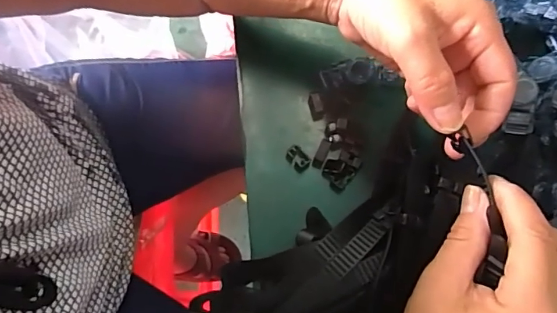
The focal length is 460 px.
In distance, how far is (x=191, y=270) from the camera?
786 mm

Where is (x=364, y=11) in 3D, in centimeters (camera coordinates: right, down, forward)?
(4.6, -7.8, 24.4)

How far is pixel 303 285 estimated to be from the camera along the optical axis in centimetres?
28.3

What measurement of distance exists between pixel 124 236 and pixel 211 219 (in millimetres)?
472

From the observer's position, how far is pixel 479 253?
22.0 centimetres

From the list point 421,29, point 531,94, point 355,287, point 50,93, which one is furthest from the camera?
point 50,93

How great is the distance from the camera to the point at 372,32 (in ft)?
0.80

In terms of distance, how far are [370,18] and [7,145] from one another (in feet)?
0.75

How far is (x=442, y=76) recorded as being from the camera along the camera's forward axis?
0.23 metres

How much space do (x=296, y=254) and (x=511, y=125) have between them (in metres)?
0.17

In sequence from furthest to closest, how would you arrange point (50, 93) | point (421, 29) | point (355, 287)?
point (50, 93) → point (355, 287) → point (421, 29)

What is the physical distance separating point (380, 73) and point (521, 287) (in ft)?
0.60

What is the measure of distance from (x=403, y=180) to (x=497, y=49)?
9.9 cm

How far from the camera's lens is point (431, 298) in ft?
0.71

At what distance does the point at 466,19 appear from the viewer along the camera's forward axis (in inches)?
9.31

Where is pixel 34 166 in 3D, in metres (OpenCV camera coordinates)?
(-0.163, 0.006, 0.303)

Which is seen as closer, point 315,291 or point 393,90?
point 315,291

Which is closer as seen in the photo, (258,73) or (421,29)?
(421,29)

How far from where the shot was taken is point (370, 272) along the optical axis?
280 millimetres

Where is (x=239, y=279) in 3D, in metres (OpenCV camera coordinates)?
(-0.026, 0.080, 0.298)

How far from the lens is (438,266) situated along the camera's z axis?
0.23m

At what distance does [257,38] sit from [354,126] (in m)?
0.11

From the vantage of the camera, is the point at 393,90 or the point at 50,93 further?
the point at 50,93
